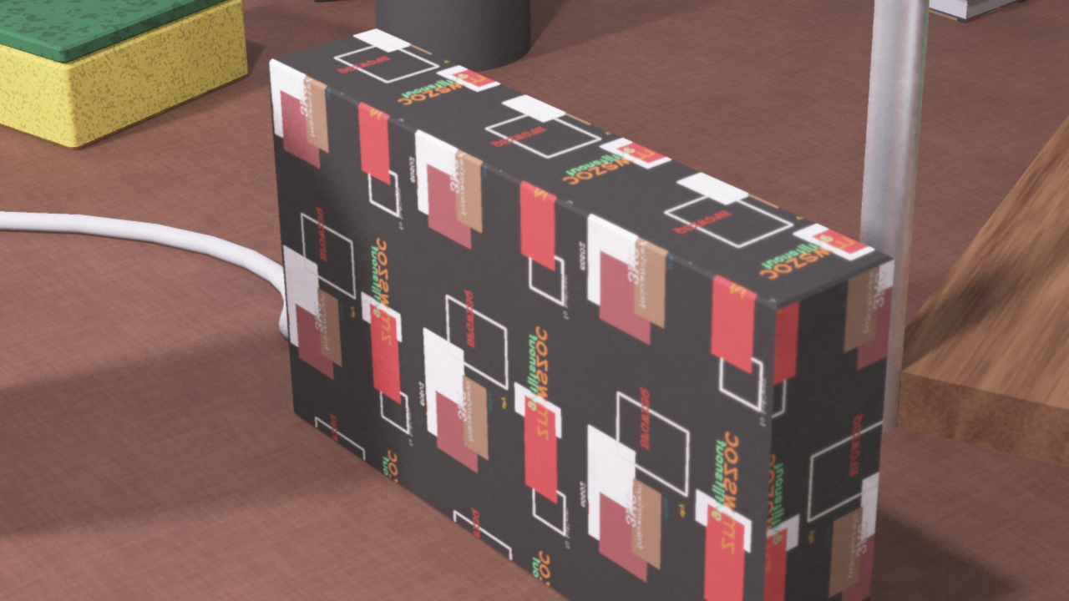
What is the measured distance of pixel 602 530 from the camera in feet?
1.596

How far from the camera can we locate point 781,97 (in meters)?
0.784

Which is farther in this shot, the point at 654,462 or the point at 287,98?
the point at 287,98

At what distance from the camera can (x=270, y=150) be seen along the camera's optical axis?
2.449 ft

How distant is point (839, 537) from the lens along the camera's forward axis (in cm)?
45.8

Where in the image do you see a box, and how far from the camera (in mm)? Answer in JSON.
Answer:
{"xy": [576, 335], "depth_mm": 471}

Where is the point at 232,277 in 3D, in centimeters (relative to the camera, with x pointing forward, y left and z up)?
(66.0, 9.3, 0.7)

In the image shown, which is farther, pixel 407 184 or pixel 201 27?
pixel 201 27

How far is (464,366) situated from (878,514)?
0.113 m

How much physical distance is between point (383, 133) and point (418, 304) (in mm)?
43

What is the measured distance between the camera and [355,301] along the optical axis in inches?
21.30

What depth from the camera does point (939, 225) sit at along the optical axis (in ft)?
2.251

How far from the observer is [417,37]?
2.640 ft

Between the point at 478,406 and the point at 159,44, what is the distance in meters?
0.304

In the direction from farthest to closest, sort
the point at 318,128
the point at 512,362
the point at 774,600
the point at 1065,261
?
the point at 1065,261 > the point at 318,128 > the point at 512,362 > the point at 774,600

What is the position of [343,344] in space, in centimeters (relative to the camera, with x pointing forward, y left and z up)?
(55.2, 4.9, -1.1)

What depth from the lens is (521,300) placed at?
48.3 cm

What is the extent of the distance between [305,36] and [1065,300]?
0.357 m
